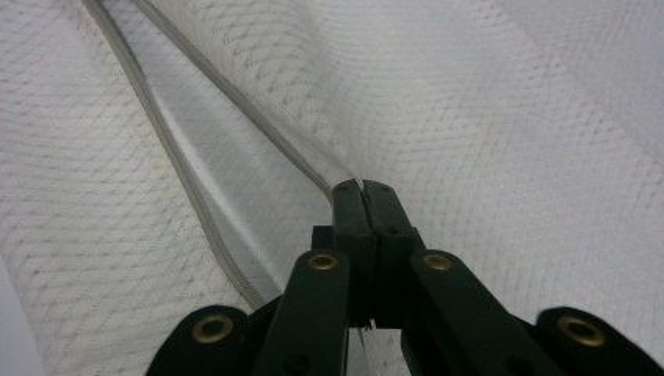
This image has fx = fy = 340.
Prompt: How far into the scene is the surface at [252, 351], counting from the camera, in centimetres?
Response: 6.0 centimetres

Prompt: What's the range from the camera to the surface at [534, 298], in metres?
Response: 0.167 metres

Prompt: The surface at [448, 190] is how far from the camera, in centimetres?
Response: 18.3 centimetres

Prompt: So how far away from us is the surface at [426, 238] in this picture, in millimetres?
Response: 172 millimetres

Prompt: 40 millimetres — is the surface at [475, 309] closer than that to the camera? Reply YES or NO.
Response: NO

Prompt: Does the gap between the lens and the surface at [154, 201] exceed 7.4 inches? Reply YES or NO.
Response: NO

